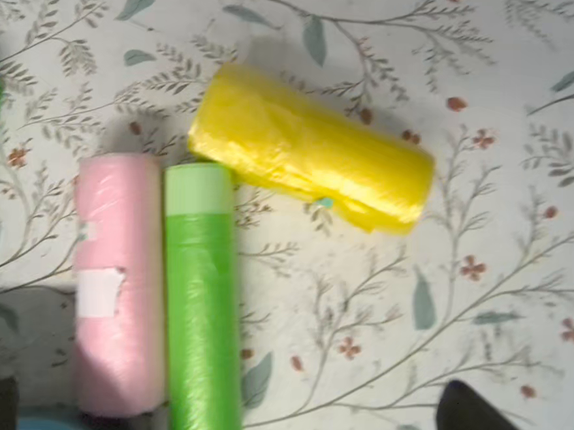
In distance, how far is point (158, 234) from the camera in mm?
247

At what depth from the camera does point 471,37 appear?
298 mm

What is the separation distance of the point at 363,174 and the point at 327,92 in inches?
2.92

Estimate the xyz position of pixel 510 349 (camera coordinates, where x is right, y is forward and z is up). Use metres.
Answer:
(0.128, 0.289, -0.071)

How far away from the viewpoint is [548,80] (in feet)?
0.981

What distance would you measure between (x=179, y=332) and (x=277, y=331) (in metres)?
0.065

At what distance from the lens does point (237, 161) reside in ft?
0.810

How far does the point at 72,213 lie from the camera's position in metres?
0.280

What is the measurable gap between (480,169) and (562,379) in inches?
4.71

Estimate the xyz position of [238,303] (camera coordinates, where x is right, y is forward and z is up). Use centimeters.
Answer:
(-2.9, 25.4, -4.6)

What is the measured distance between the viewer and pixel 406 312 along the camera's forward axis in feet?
0.942

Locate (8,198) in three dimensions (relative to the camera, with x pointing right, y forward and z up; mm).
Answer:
(-189, 278, 10)

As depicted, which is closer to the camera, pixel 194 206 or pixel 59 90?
pixel 194 206

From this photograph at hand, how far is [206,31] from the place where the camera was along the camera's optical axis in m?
0.290

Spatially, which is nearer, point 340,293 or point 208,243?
point 208,243

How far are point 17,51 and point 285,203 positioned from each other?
0.708ft

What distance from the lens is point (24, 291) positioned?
0.276 m

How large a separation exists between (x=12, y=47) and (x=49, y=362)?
0.668 feet

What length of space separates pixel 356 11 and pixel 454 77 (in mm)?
76

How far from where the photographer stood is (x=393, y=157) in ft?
0.808
